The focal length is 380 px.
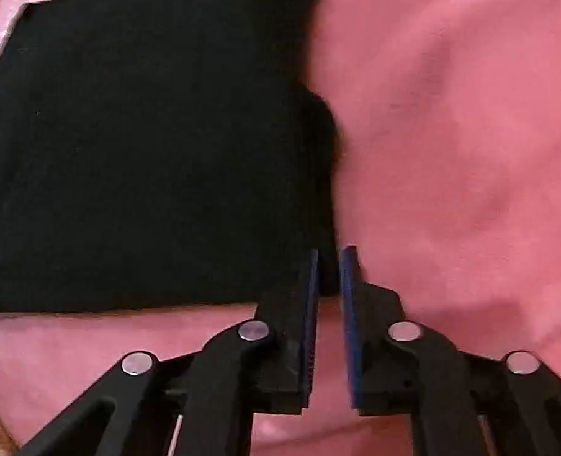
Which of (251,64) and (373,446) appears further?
(251,64)

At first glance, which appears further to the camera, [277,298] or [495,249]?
[495,249]

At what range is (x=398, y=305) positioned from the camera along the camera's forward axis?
9.7cm

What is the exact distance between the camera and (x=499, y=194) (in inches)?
5.03

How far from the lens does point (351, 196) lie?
14.7 cm

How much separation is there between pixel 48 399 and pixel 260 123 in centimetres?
25.2

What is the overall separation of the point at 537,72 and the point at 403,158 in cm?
7.2

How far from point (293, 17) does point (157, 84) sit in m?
0.080

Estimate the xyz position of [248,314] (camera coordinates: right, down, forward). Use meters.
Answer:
(-0.014, 0.037, 0.161)

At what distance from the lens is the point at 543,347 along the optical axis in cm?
11.9

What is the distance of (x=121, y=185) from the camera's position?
19.0cm

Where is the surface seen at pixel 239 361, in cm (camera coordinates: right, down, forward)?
(-0.9, 2.9, 7.9)

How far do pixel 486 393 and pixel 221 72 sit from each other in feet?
0.549

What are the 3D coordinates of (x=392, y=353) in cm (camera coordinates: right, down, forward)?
(2.4, 2.9, 8.2)

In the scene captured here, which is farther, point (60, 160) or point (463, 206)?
point (60, 160)

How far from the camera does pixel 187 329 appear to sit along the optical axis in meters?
0.172

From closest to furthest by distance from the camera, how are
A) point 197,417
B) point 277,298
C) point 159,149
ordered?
point 197,417, point 277,298, point 159,149

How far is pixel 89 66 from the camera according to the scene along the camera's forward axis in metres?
0.210

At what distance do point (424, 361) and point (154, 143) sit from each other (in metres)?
0.160

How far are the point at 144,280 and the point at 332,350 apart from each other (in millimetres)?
96

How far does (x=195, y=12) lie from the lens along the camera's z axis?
0.183 m

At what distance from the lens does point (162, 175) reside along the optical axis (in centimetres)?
18.0

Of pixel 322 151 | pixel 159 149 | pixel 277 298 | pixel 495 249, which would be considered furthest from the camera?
pixel 159 149
